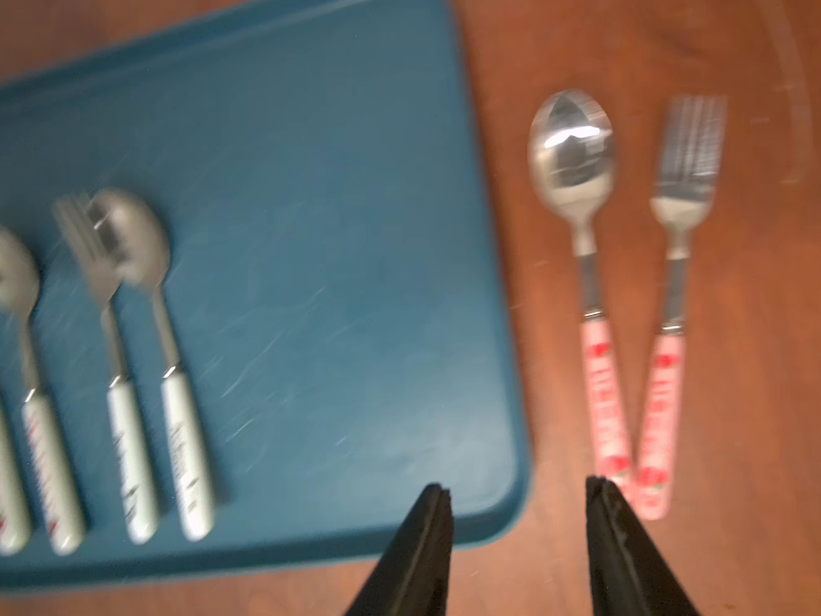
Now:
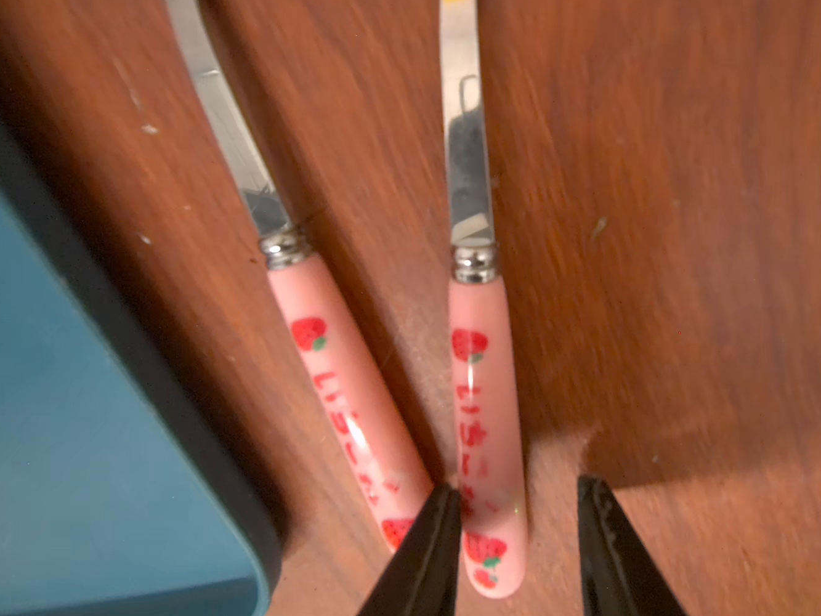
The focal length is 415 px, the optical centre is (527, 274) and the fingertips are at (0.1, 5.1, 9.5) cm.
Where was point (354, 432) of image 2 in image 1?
[608, 401]
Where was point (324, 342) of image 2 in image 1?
[607, 354]
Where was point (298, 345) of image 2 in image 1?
[591, 355]
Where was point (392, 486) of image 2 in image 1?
[620, 434]
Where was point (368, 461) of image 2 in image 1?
[610, 418]
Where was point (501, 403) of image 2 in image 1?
[678, 392]
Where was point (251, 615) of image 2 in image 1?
[512, 516]
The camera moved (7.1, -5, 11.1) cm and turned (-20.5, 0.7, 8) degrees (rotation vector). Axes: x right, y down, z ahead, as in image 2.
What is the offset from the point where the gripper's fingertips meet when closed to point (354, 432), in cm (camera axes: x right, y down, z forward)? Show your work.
In image 1: (608, 401)
Lens distortion: small
With the camera's turn undone = (608, 401) rotated by (20.5, -0.7, -8) degrees = (606, 238)
Shift in x = 606 - 354 = 252 px
Pixels from centre = 606 - 527 = 79 px
Depth = (focal length * move right - pixels from centre * move ahead) / shift = (415 * 7.1 - 79 * 11.1) / 252 = (2946.5 - 876.9) / 252 = 2069.6 / 252 = 8.2 cm
Right of the camera: about -3.4 cm
Down from the camera: about 2.9 cm
From the fingertips = (right, down, depth) - fingertips = (-3.4, 2.9, 8.2) - (0.1, 5.1, 9.5) = (-3.5, -2.2, -1.3) cm
Between the fingers? no
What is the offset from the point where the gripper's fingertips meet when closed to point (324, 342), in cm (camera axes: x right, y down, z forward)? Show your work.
In image 1: (607, 354)
Lens distortion: small
With the camera's turn undone = (607, 354) rotated by (20.5, -0.7, -8) degrees = (602, 193)
Shift in x = 602 - 324 = 278 px
Pixels from centre = 602 - 527 = 75 px
Depth = (focal length * move right - pixels from centre * move ahead) / shift = (415 * 7.1 - 75 * 11.1) / 278 = (2946.5 - 832.5) / 278 = 2114 / 278 = 7.6 cm
Right of the camera = (x - centre x) * depth / focal length = (324 - 527) * 7.6 / 415 = -3.7 cm
Down from the camera = (y - centre y) * depth / focal length = (342 - 274) * 7.6 / 415 = 1.2 cm
From the fingertips = (right, down, depth) - fingertips = (-3.7, 1.2, 7.6) - (0.1, 5.1, 9.5) = (-3.8, -3.9, -1.9) cm
Between the fingers? no
